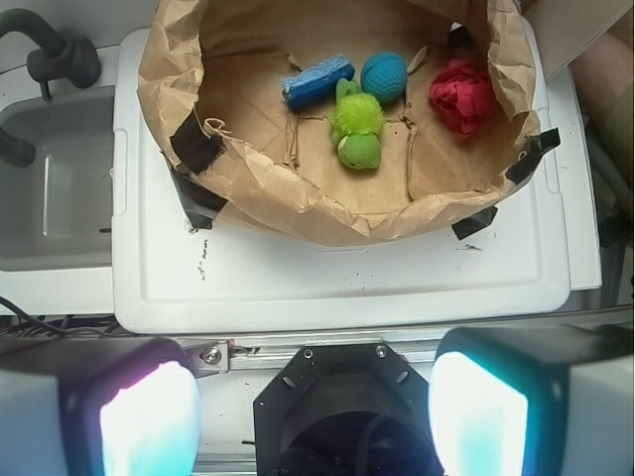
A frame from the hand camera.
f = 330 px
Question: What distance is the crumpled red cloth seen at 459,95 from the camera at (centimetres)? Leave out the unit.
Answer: 25

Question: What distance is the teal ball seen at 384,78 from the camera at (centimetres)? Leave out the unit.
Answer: 26

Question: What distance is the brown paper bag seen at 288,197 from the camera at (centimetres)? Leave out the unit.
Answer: 17

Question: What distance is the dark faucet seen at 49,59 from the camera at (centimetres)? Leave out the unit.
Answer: 29

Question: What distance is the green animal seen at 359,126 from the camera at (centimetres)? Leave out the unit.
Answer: 26

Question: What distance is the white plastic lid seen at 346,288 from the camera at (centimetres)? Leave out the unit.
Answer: 29

